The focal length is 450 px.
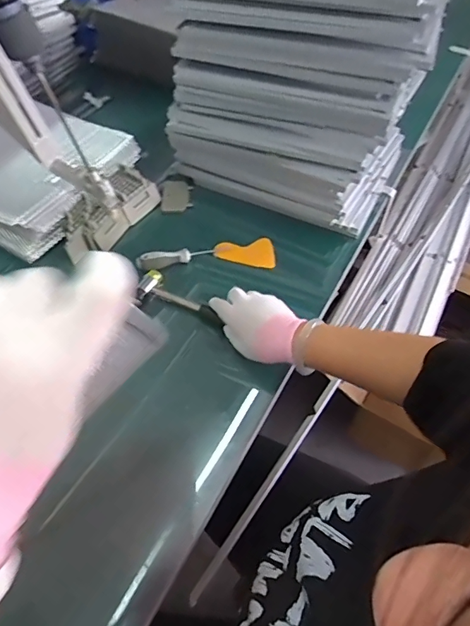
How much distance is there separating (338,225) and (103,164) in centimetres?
43.7

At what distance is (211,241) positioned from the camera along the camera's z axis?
90.7 centimetres

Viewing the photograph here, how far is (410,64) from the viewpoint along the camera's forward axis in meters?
0.57

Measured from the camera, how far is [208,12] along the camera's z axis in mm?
625

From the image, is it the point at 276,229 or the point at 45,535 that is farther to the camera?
the point at 276,229

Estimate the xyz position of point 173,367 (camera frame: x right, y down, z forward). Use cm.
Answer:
(-10.0, 8.8, 73.1)

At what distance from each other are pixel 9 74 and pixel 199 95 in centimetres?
43.0

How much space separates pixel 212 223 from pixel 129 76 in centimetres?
53.4

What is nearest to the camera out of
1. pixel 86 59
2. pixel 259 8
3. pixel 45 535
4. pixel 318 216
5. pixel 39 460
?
pixel 39 460

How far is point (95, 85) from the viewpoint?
121.2cm

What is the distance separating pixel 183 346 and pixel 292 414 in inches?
10.53

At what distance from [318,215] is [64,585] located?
0.71 m

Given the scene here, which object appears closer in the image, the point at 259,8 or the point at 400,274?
the point at 259,8

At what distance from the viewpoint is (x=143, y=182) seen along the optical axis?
83.2 centimetres

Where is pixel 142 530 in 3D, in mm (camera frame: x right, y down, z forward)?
(-152, 357, 736)

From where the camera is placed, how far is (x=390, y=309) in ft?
2.96

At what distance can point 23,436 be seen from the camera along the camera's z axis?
7.82 inches

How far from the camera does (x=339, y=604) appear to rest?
1.637ft

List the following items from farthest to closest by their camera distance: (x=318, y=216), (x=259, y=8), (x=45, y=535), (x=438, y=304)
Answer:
(x=438, y=304), (x=318, y=216), (x=45, y=535), (x=259, y=8)

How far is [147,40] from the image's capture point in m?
1.03

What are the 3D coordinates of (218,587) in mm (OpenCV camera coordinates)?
(-27, 442, 719)

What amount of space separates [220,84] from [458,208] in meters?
0.66

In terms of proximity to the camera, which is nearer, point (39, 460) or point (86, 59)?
point (39, 460)
